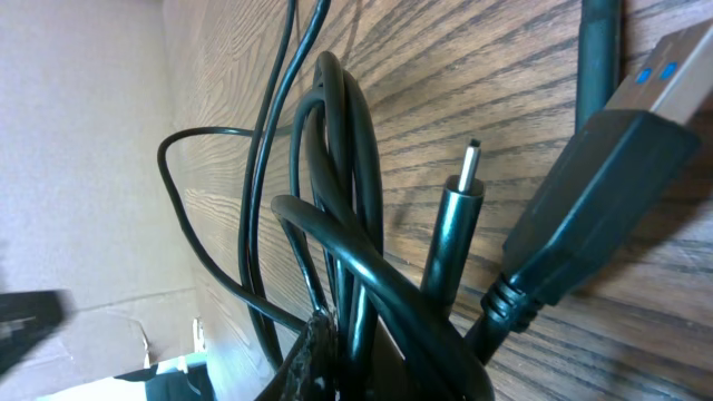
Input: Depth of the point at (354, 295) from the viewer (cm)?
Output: I'd say 7.5 cm.
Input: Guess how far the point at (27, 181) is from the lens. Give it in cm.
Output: It's 64.8 cm away.
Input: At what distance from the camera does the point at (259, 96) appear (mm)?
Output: About 276 mm.
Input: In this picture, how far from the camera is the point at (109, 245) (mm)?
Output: About 717 mm from the camera.
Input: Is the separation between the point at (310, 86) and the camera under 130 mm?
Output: no
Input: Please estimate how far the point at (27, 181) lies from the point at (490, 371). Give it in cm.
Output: They're about 83.4 cm apart.
